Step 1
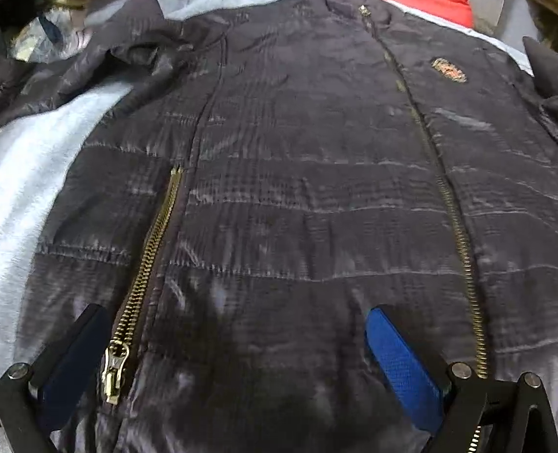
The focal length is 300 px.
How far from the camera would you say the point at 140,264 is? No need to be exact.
about 138 millimetres
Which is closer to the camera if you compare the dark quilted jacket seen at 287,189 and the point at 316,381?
the point at 316,381
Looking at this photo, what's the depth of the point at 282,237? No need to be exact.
about 149 millimetres
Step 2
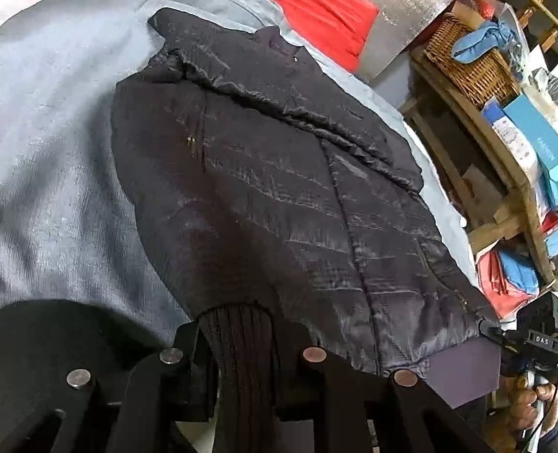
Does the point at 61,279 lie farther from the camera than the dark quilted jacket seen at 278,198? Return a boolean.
false
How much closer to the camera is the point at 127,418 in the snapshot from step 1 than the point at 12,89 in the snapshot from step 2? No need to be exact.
73 millimetres
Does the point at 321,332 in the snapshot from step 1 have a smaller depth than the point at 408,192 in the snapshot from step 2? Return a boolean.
true
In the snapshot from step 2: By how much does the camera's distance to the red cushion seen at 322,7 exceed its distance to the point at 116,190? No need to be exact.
about 595 millimetres
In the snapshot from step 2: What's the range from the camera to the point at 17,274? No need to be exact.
about 129 millimetres
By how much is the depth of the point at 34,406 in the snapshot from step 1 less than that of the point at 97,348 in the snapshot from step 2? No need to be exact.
85 millimetres
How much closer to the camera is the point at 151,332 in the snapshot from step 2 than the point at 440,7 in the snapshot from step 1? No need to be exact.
338 millimetres
